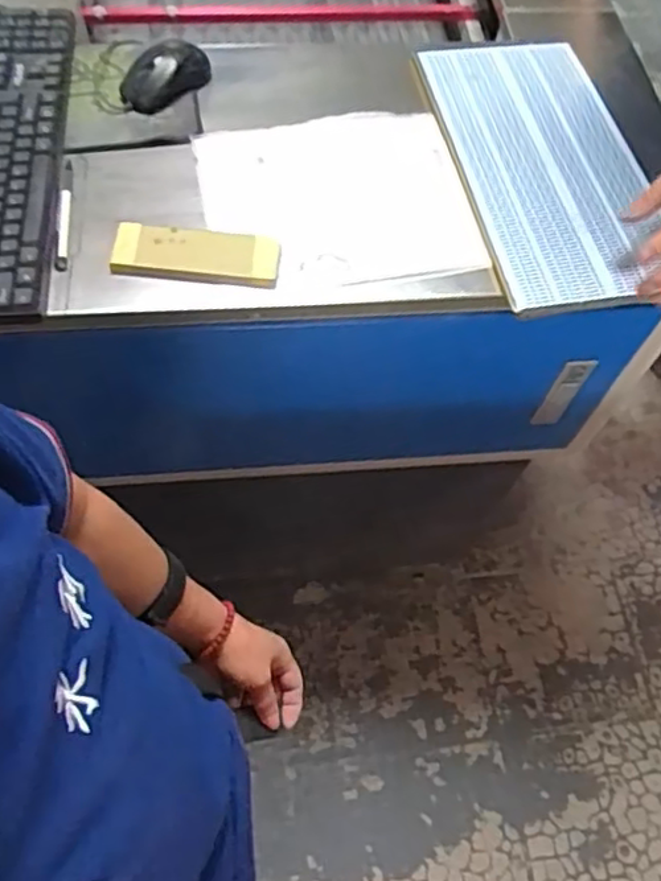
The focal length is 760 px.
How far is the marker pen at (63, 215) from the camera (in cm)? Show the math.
Opposite edges: (67, 159), (60, 272)
Real span across the line of sight ~ 10.9 cm
Apparent span = sqrt((67 - 60)**2 + (272 - 159)**2) = 113 px
Distance = focal length * real span / apparent span = 760 * 10.9 / 113 = 73.3 cm
